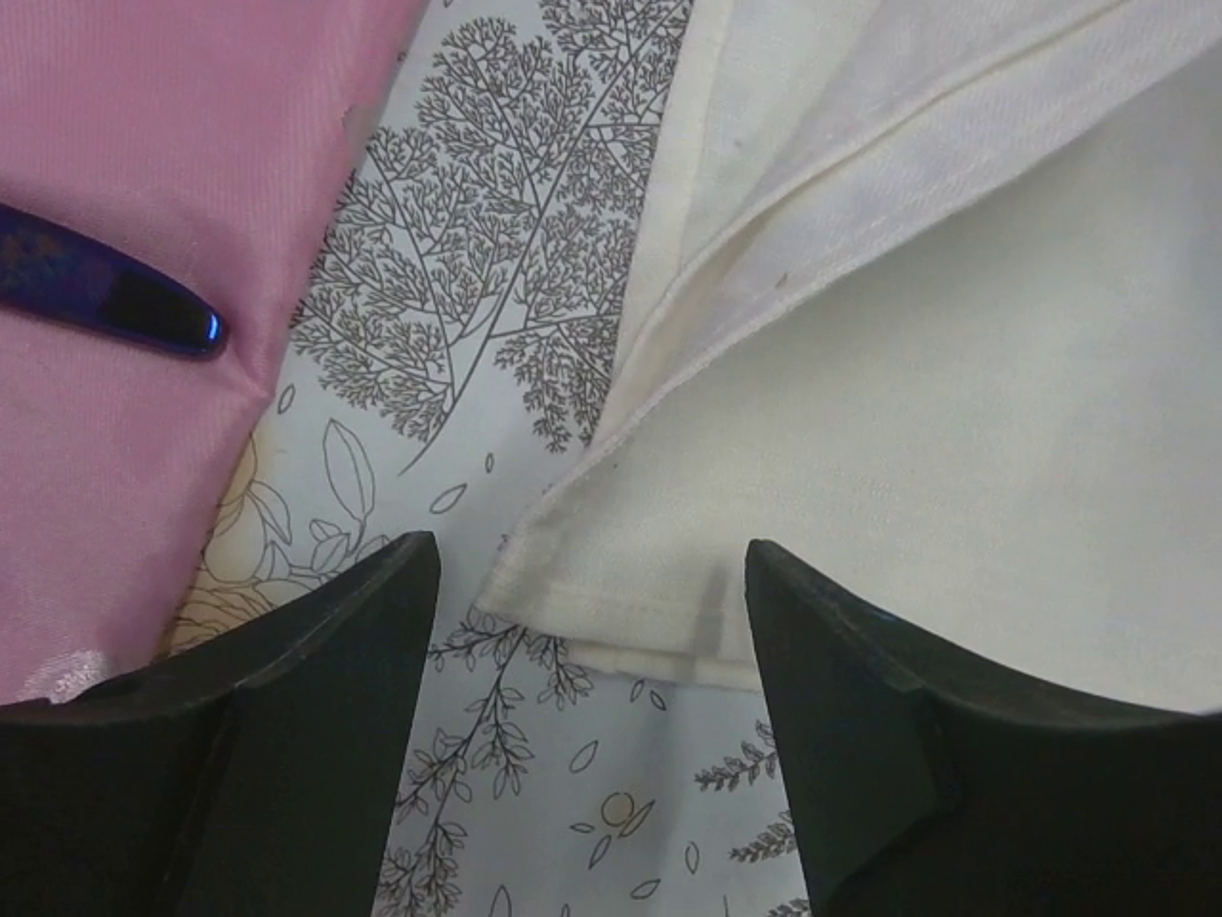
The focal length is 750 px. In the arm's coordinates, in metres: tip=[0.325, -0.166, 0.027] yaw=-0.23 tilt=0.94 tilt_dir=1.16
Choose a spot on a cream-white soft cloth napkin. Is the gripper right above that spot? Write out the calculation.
Cream-white soft cloth napkin: pixel (919, 358)
Spot straight below the gripper: (577, 552)
Offset right in the picture ≈ 0.085 m
Offset up in the picture ≈ 0.047 m
Picture right, in the arm's axes = (cos(yaw), sin(yaw)) = (cos(-0.23), sin(-0.23)) = (0.974, -0.228)
Picture up, in the arm's axes = (-sin(yaw), cos(yaw)) = (0.228, 0.974)
Move = offset right × picture right + offset up × picture up = 0.085 × (0.974, -0.228) + 0.047 × (0.228, 0.974) = (0.094, 0.026) m
New position = tip + move = (0.325, -0.166) + (0.094, 0.026) = (0.419, -0.140) m
Distance to move = √(0.094² + 0.026²) = 0.098 m
Lined up (within 0.02 m)? 0.098 ≥ 0.02, so no
